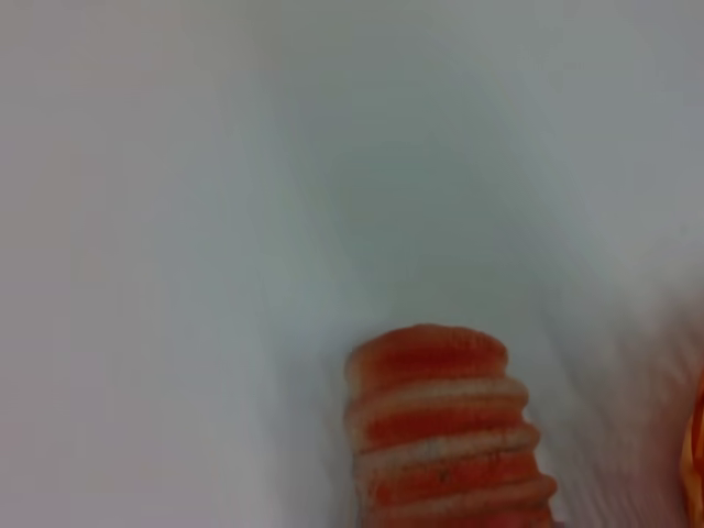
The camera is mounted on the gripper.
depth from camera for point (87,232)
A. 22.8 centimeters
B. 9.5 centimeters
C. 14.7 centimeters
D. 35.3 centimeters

A

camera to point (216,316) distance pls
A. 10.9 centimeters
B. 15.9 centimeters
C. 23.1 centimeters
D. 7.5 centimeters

C

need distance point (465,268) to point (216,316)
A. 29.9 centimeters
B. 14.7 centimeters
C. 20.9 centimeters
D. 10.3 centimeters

D

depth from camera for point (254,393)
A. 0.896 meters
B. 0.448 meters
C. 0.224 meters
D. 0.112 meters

C

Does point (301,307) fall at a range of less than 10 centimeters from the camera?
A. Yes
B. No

B

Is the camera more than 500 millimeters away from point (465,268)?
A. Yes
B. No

B

